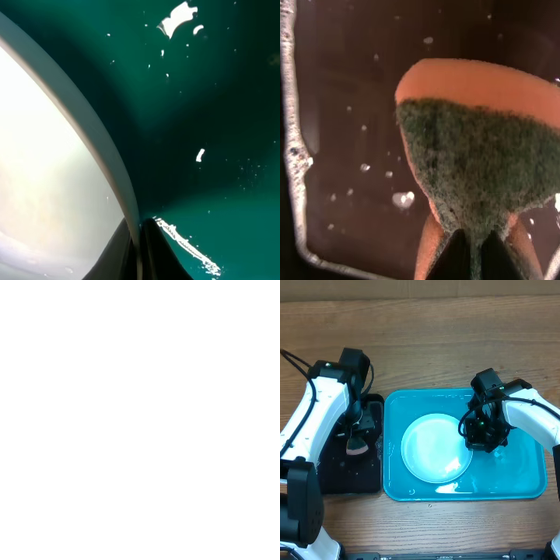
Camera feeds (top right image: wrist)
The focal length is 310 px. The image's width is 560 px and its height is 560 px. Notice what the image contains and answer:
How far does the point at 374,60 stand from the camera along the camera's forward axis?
0.152m

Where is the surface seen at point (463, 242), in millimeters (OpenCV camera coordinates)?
(12, 28, 82)

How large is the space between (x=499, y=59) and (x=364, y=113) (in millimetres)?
76

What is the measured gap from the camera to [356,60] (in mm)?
154

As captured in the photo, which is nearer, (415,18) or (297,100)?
(415,18)

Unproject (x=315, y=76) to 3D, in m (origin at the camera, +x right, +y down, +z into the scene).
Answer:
(-0.052, -0.032, 0.165)

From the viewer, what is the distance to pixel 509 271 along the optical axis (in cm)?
6.5

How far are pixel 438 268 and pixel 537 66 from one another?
0.098 metres

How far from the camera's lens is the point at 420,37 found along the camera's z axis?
14.0 cm

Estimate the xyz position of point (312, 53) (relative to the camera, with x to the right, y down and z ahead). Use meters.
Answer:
(-0.052, -0.042, 0.160)

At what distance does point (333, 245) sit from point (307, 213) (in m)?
0.031

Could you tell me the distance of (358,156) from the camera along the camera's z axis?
0.182 m

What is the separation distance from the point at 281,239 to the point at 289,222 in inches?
0.44

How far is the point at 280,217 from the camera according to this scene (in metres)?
0.205

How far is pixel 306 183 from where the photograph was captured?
0.203 m

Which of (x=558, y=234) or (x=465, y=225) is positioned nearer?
(x=465, y=225)

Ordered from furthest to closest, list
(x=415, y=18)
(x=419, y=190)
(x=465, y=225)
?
(x=419, y=190)
(x=415, y=18)
(x=465, y=225)

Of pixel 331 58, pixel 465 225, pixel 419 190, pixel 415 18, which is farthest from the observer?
pixel 419 190

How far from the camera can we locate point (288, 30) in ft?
0.512

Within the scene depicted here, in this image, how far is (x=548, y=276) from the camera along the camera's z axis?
0.184 meters

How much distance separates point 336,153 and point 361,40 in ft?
0.224

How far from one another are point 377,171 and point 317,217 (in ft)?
0.208

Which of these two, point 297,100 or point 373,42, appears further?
point 297,100
